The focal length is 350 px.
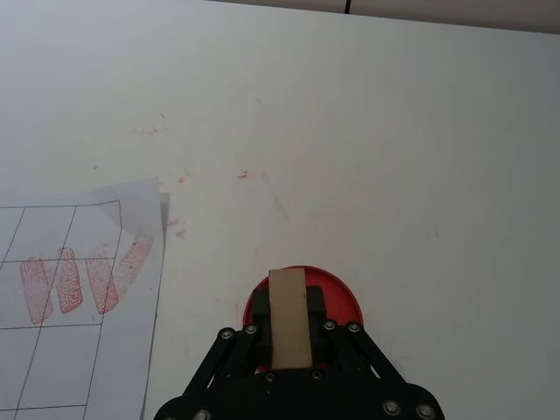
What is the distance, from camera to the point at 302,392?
0.338ft

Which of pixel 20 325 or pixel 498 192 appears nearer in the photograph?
pixel 20 325

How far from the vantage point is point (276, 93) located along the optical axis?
0.919ft

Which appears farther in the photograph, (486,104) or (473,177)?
(486,104)

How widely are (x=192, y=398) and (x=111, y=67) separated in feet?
0.92

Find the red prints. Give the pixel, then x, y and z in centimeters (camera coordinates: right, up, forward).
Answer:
[69,283], at (-12.6, -4.4, 20.8)

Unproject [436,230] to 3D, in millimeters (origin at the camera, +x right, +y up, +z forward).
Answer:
(107, -14, 230)

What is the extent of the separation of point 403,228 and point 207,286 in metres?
0.13

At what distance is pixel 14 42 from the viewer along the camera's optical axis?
29.5 centimetres

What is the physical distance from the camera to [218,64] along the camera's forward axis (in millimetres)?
292

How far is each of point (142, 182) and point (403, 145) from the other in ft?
0.64

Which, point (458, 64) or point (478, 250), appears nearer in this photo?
point (478, 250)

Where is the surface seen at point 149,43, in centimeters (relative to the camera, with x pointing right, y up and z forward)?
(-11.2, 14.7, 30.2)

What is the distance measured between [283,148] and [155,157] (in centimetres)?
9.4

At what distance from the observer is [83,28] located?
0.31 meters

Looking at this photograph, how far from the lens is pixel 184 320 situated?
199 millimetres

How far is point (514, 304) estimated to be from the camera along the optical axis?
0.677 feet

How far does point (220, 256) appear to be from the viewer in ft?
0.72
